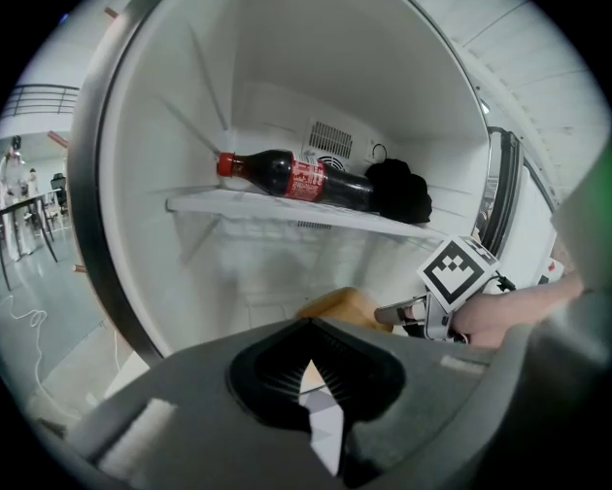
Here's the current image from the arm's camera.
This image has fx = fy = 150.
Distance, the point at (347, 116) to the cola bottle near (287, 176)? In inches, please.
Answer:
7.8
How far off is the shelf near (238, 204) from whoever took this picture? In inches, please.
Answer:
2.9
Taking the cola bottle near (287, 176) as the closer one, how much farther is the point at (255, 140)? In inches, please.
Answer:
1.1
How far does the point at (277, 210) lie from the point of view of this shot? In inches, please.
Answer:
3.2
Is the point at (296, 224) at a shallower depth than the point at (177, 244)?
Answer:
No
